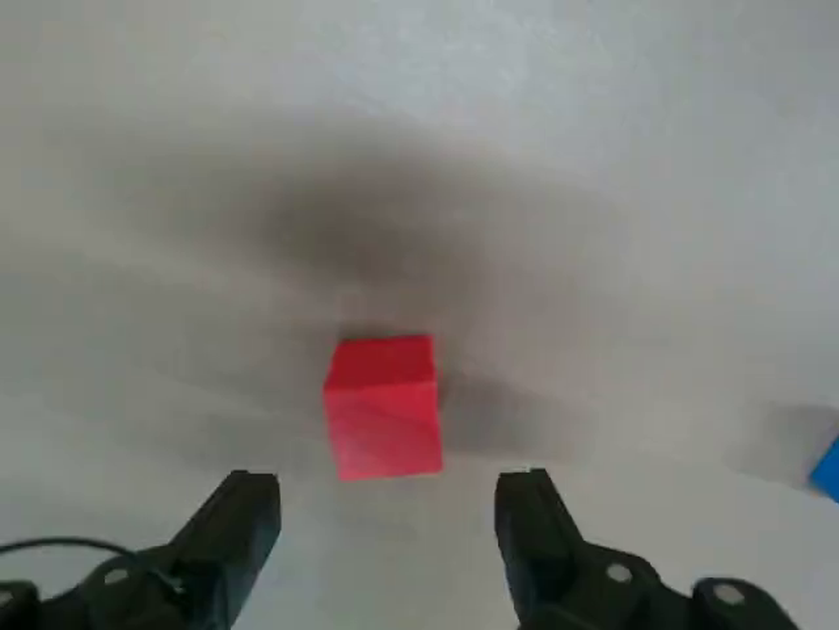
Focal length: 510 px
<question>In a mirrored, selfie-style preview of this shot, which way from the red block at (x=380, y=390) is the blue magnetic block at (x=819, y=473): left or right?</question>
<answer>Left.</answer>
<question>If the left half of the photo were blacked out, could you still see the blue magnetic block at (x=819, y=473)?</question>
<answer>Yes.</answer>
